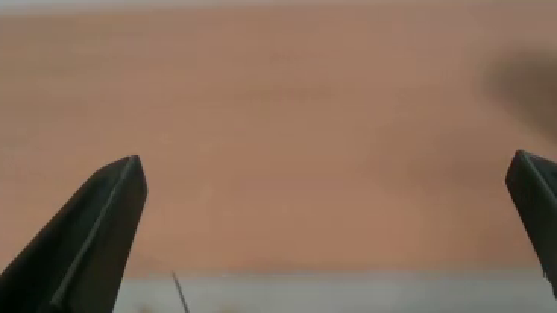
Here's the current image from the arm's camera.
What's the distance to pixel (405, 186) from the camera position? Use a full sentence.
The distance from the camera to pixel (405, 186) is 458 mm.
How far into the scene is pixel (375, 28), counting from the camera? Use a full sentence.
From the lens, pixel (375, 28) is about 737 mm away.
Which lies at a shorter distance from the camera: pixel (457, 204) or pixel (538, 58)? Use a full sentence.
Of pixel (457, 204) and pixel (538, 58), the camera is closer to pixel (457, 204).
Find the depth of pixel (160, 263). Use a full sentence.
The depth of pixel (160, 263) is 404 mm.
What depth does the camera see pixel (102, 119) at? Use a full sentence.
Looking through the camera, pixel (102, 119) is about 582 mm away.
camera to pixel (442, 35) distance pls
Use a full sentence.
The z-distance from the camera to pixel (442, 35) is 707 mm.
